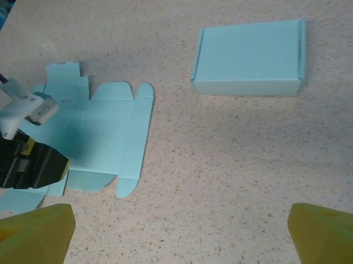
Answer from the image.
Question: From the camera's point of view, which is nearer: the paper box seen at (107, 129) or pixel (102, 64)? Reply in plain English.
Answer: That's the paper box seen at (107, 129).

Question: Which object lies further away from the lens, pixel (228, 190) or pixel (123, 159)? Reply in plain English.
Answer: Pixel (123, 159), it's more distant.

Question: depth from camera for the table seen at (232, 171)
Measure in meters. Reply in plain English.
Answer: About 0.304 meters.

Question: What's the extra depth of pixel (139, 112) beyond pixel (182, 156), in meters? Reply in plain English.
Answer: Something like 0.053 meters.

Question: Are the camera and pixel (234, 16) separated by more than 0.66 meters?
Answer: no

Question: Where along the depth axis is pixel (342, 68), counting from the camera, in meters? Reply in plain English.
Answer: Approximately 0.306 meters.

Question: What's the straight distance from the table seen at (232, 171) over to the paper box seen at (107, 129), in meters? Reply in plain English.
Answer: Just about 0.232 meters.

